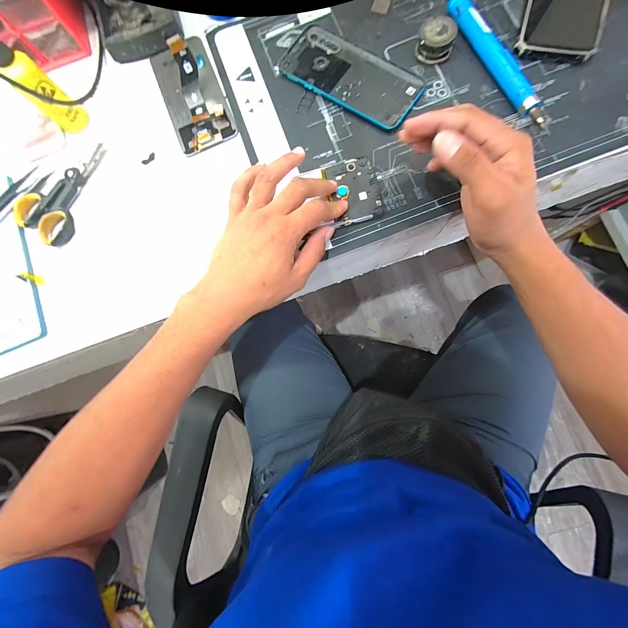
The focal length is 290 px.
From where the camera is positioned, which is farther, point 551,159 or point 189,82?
point 189,82

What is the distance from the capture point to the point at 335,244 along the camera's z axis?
315 millimetres

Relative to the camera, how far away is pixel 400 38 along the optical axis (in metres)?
0.345

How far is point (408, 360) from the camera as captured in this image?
583 millimetres

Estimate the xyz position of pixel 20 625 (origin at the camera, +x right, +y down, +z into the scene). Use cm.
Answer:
(-16.8, 17.8, 16.6)

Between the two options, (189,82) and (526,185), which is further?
(189,82)

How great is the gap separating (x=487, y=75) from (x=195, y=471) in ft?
1.981

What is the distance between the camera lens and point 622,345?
23.7 centimetres

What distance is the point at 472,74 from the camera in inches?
12.99

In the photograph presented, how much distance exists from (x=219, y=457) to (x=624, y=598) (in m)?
1.038

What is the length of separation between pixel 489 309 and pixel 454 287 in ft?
1.923

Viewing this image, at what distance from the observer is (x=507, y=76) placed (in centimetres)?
31.4

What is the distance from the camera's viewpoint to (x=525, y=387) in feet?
1.407

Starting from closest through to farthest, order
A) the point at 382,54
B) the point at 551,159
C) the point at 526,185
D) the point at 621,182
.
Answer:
the point at 526,185 → the point at 551,159 → the point at 382,54 → the point at 621,182

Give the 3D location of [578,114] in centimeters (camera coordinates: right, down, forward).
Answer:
(28.5, -21.5, 31.3)

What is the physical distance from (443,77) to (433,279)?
2.602ft

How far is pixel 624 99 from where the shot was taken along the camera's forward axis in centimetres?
31.1

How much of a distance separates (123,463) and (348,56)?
48.3 cm

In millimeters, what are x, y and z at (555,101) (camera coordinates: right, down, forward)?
(264, -233, 316)

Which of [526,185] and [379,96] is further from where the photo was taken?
[379,96]

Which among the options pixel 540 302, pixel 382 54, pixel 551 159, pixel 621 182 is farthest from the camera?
pixel 621 182

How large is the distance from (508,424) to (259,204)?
0.432 m

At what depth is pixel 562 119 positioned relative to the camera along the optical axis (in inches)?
12.28
